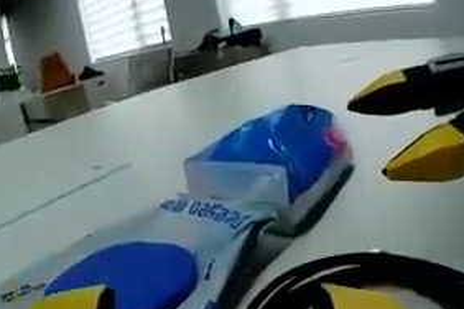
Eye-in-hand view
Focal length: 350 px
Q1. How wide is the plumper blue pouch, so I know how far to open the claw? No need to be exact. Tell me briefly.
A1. About 90 mm across.

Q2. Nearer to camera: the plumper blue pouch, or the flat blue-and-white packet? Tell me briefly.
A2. The flat blue-and-white packet is nearer.

